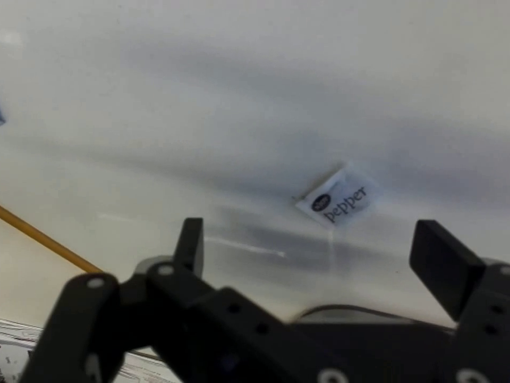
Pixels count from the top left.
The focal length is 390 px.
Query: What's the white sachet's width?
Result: 36 millimetres.
